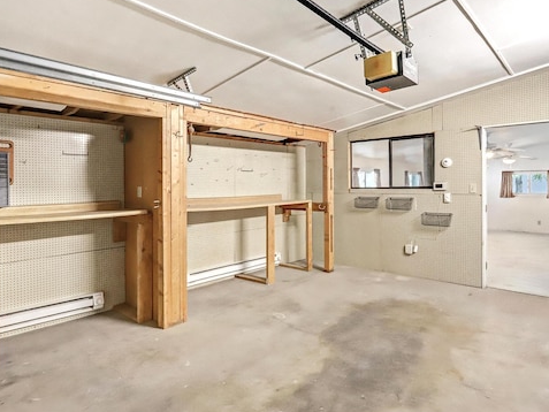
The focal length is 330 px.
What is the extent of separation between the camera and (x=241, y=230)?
4.86 meters

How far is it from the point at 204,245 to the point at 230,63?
253 cm

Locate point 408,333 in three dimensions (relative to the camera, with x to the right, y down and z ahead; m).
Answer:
(1.18, 1.12, 2.94)

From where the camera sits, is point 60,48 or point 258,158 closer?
point 60,48

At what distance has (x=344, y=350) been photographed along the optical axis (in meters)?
2.63

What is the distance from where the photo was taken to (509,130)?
6.07m

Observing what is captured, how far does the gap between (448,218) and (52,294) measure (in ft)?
15.2

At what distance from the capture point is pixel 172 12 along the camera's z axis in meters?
1.91

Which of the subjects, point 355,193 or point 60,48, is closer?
point 60,48

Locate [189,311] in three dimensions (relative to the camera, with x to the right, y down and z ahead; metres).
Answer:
(-0.89, 1.09, 3.45)

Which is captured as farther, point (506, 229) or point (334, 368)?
point (506, 229)

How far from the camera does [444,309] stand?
352 centimetres

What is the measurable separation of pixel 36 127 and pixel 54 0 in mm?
1706

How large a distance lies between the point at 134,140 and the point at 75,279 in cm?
148

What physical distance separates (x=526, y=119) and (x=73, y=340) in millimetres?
5223

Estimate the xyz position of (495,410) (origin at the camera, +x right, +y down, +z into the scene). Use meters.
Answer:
(1.26, 1.16, 1.93)

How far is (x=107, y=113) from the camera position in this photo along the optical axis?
3.19 meters

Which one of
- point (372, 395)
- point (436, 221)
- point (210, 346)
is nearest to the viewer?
point (372, 395)

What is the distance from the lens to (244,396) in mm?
2056

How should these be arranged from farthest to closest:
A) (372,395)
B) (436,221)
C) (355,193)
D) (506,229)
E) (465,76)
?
(506,229), (355,193), (436,221), (465,76), (372,395)

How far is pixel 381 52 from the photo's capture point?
7.50ft

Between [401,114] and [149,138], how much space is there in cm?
348

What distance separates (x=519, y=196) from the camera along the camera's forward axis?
930cm
